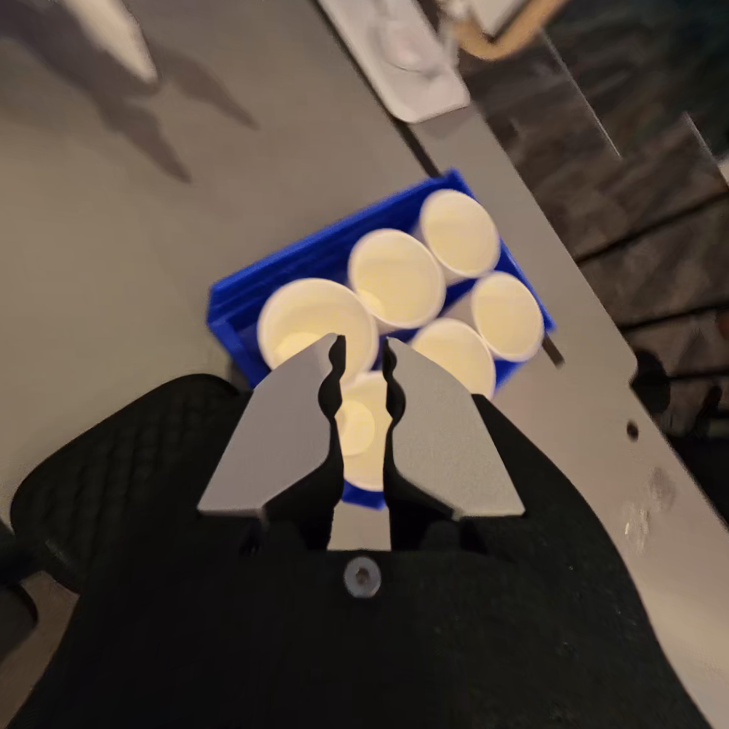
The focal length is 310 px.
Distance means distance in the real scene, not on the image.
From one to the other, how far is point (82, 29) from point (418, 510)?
535mm

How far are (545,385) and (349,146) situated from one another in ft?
1.45

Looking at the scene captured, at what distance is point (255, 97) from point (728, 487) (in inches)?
47.45

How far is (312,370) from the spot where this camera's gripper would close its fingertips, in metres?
0.04

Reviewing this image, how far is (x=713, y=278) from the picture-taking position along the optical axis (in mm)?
2227

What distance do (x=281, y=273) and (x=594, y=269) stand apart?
2059 mm

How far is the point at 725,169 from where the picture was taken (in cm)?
254.7

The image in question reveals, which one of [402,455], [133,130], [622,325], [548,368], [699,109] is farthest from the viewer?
[699,109]

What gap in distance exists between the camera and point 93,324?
0.28 m

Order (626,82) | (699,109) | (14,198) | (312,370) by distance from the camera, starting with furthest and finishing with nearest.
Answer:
1. (699,109)
2. (626,82)
3. (14,198)
4. (312,370)

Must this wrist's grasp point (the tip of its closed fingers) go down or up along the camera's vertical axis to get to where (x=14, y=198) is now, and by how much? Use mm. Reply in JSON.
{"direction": "up", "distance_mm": 137}

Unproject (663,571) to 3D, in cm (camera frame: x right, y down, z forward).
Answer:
(52.2, 36.1, 53.3)

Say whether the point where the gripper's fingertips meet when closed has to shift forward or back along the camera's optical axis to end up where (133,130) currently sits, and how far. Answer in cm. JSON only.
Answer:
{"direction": "forward", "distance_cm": 17.0}

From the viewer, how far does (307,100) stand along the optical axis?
39.3cm

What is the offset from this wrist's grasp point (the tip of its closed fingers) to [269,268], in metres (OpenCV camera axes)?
(-0.076, -0.068, 0.105)

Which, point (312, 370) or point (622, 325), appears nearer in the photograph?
point (312, 370)

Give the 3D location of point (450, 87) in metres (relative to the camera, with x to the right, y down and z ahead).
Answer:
(0.137, -0.441, 0.487)

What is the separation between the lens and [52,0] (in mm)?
304

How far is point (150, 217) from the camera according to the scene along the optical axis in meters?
0.31

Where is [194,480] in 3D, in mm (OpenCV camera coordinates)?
(-37, 25, 67)

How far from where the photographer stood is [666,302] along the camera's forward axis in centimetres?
193.7

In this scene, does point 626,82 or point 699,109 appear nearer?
point 626,82

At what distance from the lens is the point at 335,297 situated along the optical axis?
24.8 cm

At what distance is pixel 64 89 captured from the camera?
296 millimetres

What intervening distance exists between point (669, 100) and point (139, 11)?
391.1cm

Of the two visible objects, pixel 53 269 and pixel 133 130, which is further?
pixel 133 130

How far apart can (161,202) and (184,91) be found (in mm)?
137
